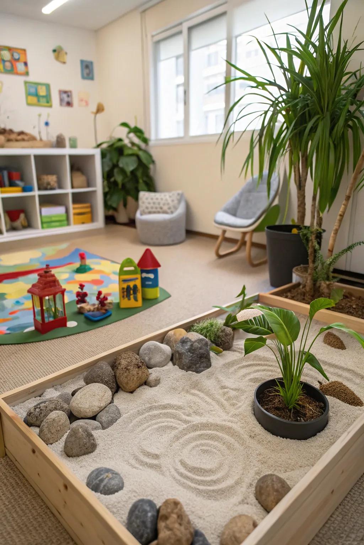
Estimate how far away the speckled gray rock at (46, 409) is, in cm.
127.4
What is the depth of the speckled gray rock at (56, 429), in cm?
122.6
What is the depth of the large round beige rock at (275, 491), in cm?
98.0
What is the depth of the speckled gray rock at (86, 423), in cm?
128.1
